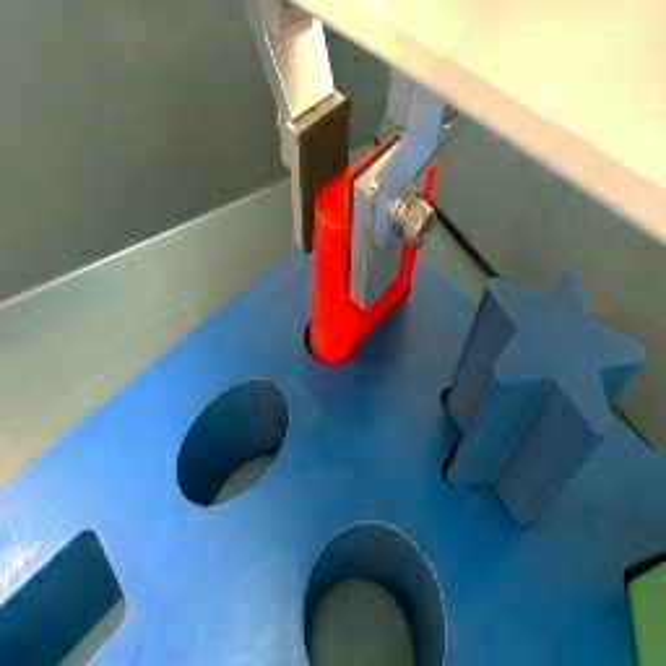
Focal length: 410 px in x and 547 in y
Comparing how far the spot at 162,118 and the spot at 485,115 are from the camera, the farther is the spot at 162,118.
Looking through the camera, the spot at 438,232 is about 284 millimeters away.
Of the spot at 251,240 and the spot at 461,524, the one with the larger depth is the spot at 251,240.
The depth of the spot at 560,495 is 141 millimeters.
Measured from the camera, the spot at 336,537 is 134 millimeters away.
